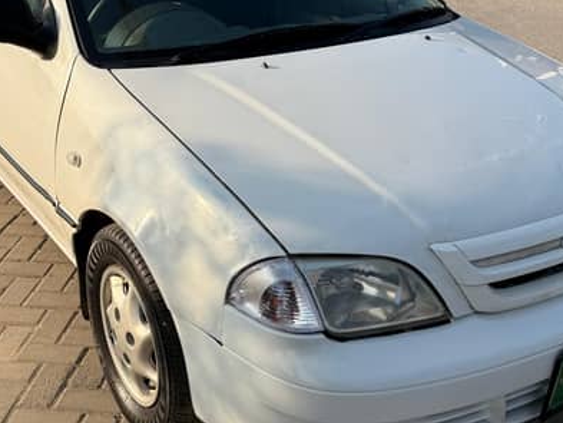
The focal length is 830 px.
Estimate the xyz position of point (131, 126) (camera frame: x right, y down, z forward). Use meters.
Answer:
(-0.48, -0.27, 2.63)

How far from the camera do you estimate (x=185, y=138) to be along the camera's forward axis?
2523mm

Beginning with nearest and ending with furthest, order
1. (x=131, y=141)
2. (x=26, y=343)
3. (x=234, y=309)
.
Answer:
(x=234, y=309)
(x=131, y=141)
(x=26, y=343)

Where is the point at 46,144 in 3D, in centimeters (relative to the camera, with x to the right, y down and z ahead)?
(-89, -25, 309)

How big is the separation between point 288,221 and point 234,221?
15 cm

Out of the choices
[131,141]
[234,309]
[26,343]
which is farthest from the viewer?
[26,343]

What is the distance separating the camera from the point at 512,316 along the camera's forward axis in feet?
7.61

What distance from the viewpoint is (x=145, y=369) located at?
2.73 metres

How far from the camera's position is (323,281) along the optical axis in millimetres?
2199

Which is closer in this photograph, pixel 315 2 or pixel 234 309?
pixel 234 309

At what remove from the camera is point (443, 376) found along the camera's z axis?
218 centimetres

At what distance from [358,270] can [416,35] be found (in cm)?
149

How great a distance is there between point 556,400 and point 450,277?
1.74ft

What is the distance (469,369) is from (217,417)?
72cm

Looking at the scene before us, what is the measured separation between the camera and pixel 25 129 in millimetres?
3287

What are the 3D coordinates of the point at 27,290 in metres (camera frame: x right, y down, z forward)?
(-1.15, 0.36, 3.76)

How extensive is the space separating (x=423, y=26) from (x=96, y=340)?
1.84 meters

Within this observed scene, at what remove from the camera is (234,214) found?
227cm

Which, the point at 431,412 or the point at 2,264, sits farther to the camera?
the point at 2,264

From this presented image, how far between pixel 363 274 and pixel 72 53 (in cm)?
142

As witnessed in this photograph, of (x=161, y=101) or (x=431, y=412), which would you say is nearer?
(x=431, y=412)

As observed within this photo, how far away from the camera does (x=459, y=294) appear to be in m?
2.26

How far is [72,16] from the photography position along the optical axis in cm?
300
